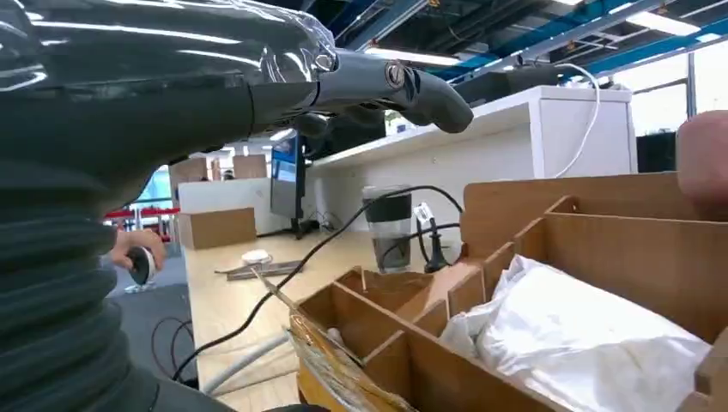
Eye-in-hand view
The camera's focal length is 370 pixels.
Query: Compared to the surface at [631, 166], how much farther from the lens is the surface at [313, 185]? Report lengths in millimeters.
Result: 1003 mm
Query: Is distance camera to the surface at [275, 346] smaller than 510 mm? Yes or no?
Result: Yes
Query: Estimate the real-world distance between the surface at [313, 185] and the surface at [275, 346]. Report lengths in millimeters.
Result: 1195 mm
